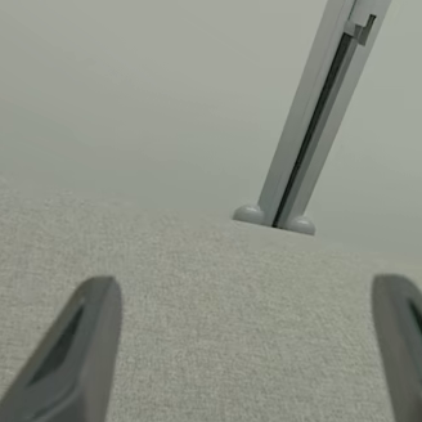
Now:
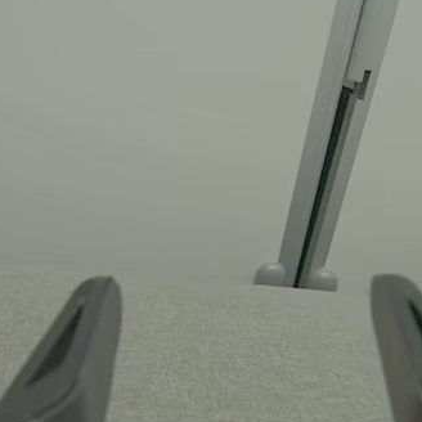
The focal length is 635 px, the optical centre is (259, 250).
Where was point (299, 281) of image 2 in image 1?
[278, 222]
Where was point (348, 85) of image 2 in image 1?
[349, 31]
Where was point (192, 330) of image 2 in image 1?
[173, 256]
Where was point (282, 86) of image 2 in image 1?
[282, 21]
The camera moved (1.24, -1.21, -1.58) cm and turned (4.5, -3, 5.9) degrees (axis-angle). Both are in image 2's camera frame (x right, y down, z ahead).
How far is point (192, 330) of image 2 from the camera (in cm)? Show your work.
Match in image 1: (173, 256)
Lens distortion: small
Without the rotation = (173, 256) rotated by (-4.5, 3, -5.9) degrees = (210, 313)
Disparity in x = 210 - 192 = 18 px
Pixels from centre = 210 - 259 = -49 px
Depth = (focal length * move right - pixels from centre * move ahead) / disparity = (635 * 1.24 - (-49) * (-1.58)) / 18 = (787.4 - 77.42) / 18 = 709.98 / 18 = 39.4 cm
